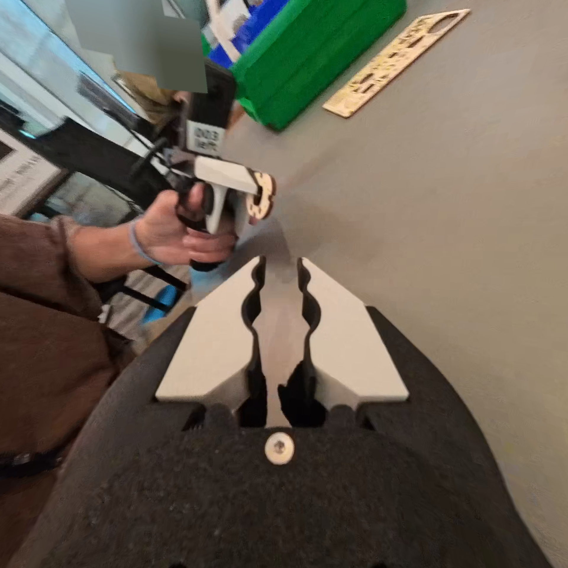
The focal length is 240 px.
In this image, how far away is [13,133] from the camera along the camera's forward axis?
0.520 meters

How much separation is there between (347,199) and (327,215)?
0.97 inches

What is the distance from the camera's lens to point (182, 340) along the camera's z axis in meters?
0.080

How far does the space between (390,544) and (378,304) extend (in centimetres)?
13.8

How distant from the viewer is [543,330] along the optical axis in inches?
4.37

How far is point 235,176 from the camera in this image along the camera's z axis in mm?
166

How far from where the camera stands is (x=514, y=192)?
0.488ft

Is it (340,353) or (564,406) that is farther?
(564,406)

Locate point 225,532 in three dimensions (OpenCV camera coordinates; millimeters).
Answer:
(-10, 41, 39)

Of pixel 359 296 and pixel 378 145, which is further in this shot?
pixel 378 145

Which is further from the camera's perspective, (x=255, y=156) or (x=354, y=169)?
(x=255, y=156)

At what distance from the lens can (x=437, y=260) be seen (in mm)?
156

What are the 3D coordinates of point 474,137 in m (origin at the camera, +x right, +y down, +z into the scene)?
(0.149, -0.115, 0.186)

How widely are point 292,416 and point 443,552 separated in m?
0.133

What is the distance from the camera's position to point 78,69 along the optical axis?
3605 mm

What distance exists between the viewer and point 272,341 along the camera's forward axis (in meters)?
0.204

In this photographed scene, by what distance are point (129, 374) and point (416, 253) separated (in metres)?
0.175

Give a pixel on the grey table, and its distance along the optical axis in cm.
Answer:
[430, 245], 16.4 cm

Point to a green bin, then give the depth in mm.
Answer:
(307,61), 377 mm
